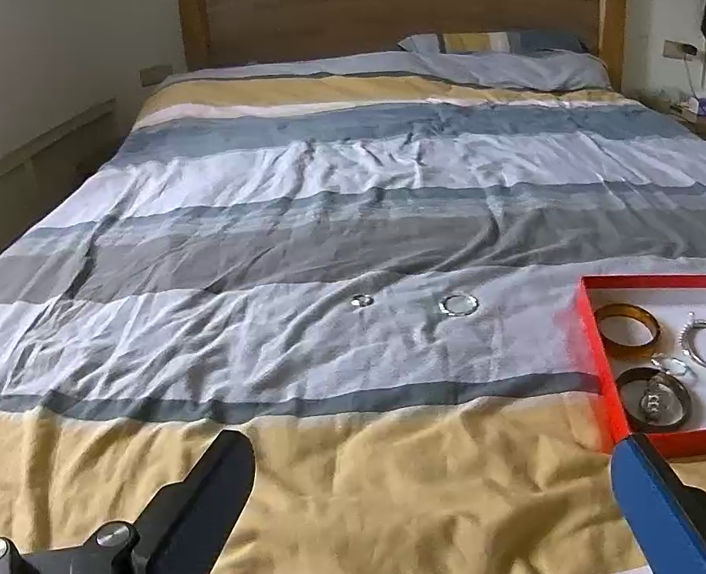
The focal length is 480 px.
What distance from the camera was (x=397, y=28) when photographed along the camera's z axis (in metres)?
1.697

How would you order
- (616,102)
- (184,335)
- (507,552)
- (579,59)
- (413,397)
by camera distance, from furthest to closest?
(579,59) → (616,102) → (184,335) → (413,397) → (507,552)

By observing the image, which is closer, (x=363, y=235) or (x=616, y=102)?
(x=363, y=235)

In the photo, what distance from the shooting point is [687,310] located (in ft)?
1.402

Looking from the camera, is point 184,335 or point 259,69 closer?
point 184,335

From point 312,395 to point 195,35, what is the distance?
6.251ft

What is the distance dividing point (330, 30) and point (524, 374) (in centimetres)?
174.7

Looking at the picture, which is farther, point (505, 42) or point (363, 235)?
point (505, 42)

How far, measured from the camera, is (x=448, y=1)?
63.65 inches

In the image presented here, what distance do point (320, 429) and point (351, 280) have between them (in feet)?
0.684

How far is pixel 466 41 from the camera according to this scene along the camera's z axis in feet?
5.360

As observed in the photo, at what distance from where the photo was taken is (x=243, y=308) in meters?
0.528

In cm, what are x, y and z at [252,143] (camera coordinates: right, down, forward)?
(-25.5, -35.2, 112.8)

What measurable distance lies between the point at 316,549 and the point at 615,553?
198 millimetres

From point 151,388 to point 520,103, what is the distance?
1286 millimetres

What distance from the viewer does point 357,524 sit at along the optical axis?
28.3cm

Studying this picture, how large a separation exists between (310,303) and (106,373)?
9.38 inches

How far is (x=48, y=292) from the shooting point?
24.25 inches

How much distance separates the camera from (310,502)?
30.9 cm

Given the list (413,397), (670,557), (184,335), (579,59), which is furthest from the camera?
(579,59)

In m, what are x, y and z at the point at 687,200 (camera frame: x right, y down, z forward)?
(0.556, -0.155, 0.652)

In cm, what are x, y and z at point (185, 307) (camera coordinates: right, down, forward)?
(-19.9, 2.2, 54.0)

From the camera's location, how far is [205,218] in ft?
2.475
